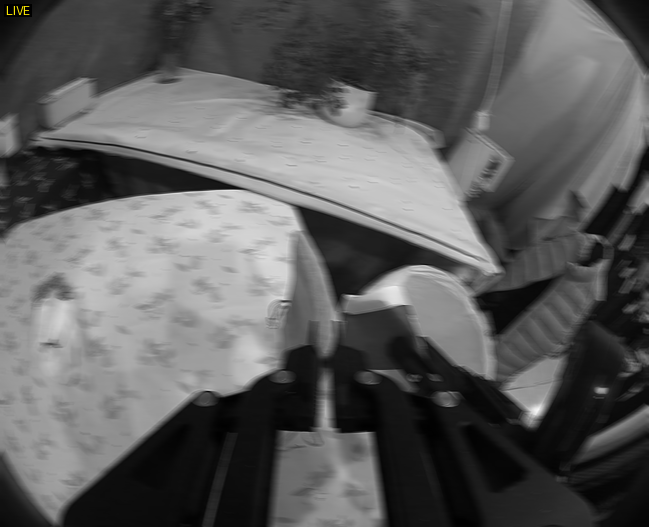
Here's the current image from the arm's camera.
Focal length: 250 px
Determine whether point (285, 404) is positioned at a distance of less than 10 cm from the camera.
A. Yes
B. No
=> A
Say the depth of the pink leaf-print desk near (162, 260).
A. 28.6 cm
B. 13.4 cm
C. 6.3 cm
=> A
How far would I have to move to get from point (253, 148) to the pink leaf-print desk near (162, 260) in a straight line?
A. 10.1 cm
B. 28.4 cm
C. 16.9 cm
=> B
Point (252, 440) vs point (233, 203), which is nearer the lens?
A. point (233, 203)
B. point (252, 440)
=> B
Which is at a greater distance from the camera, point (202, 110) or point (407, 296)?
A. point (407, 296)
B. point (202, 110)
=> B
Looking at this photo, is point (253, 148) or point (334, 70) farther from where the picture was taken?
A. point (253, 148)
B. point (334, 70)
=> B
